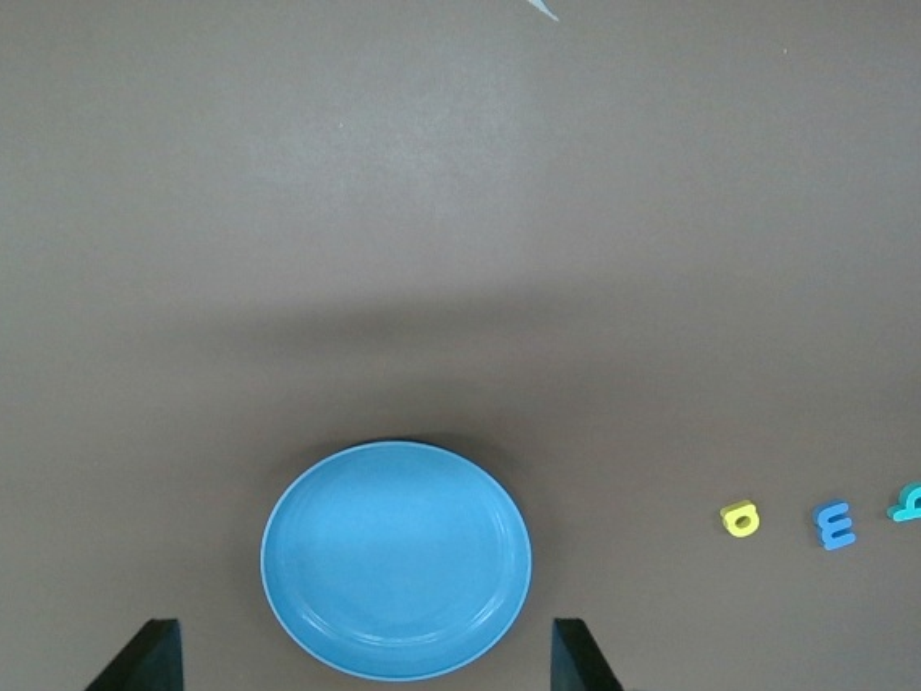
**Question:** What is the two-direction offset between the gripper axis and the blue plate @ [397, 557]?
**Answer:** 2 mm to the right, 88 mm down

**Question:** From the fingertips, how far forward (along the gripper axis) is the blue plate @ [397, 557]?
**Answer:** about 306 mm

